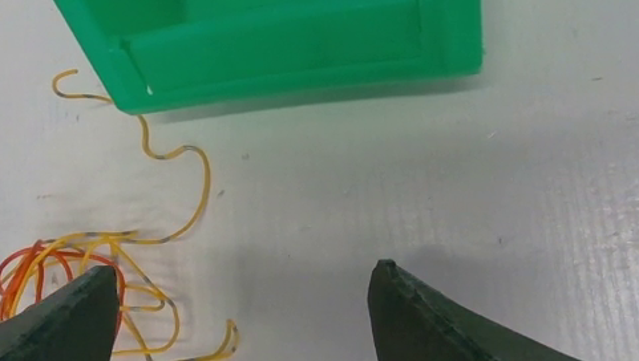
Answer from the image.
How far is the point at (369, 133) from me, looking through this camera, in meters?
0.203 m.
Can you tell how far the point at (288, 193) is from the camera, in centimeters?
20.8 cm.
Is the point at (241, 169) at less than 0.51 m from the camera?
Yes.
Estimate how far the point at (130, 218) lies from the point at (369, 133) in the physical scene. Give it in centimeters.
10.1 cm.
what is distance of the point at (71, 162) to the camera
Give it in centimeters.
23.7 cm.
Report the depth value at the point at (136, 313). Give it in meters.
0.219 m.
